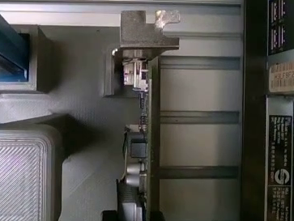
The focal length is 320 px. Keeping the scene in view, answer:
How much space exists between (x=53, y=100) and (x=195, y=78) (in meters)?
0.102

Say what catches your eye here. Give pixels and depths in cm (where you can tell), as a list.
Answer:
- grey fixture tray (86, 135): 21.8 cm
- raised grey square block (3, 180): 7.6 cm
- gpu (145, 142)

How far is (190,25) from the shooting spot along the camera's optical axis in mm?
237

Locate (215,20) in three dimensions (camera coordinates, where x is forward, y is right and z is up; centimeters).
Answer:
(23.9, 4.9, 6.6)

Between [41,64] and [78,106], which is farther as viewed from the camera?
[78,106]

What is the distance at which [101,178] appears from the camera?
0.722 ft

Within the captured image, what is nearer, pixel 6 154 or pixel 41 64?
pixel 6 154

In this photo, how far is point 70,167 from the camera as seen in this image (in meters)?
0.216

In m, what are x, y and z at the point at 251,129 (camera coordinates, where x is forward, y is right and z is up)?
(0.224, 0.069, -0.012)

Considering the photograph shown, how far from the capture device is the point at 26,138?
0.078 m

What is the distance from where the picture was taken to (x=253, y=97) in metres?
0.224

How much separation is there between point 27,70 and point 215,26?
140 mm

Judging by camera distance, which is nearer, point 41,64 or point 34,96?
point 41,64

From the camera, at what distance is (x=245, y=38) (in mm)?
223

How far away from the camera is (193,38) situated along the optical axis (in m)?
0.237

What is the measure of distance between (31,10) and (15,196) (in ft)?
0.581

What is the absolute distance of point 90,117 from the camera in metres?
0.219

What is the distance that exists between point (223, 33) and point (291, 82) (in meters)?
0.065
